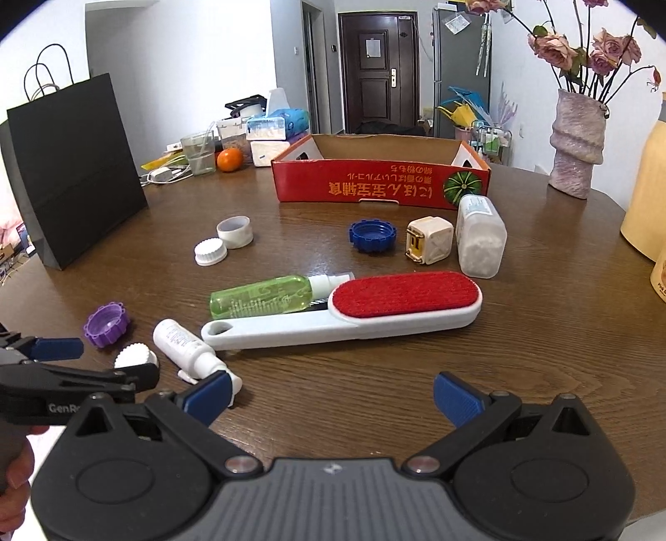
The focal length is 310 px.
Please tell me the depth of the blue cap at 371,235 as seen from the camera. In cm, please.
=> 35.9 cm
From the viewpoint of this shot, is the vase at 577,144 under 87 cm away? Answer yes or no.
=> yes
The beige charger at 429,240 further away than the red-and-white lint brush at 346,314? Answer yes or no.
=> yes
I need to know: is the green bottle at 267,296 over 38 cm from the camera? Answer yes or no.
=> no
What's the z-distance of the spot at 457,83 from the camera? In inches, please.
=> 90.4 in
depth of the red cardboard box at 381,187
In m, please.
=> 0.433 m
